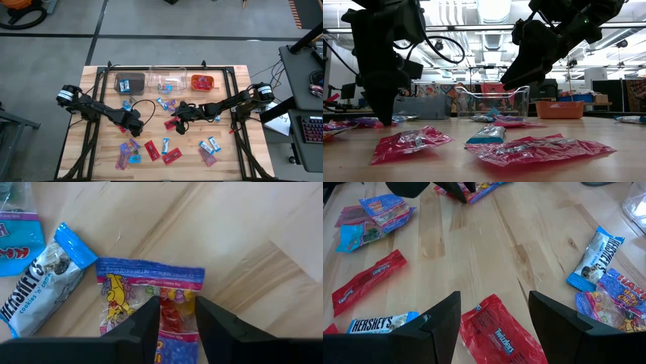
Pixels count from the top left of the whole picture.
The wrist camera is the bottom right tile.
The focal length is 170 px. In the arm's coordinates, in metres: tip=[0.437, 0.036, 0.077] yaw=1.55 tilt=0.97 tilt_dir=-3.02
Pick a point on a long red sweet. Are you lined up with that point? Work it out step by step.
Long red sweet: at (368, 280)
Where the gripper would land if it went straight down: (508, 329)
Error right in the picture: about -0.189 m
Error up in the picture: about 0.071 m
Picture right, in the arm's axes = (cos(yaw), sin(yaw)) = (cos(1.55), sin(1.55)) = (0.021, 1.000)
Picture up, in the arm's axes = (-sin(yaw), cos(yaw)) = (-1.000, 0.021)
Move = error right * picture right + error up * picture up = -0.189 * (0.021, 1.000) + 0.071 * (-1.000, 0.021) = (-0.075, -0.188) m
New position = tip + move = (0.437, 0.036) + (-0.075, -0.188) = (0.362, -0.152) m
Distance to move = sqrt((-0.075)^2 + (-0.188)^2) = 0.202 m
Lined up (within 0.02 m)? 0.202 >= 0.02, so no
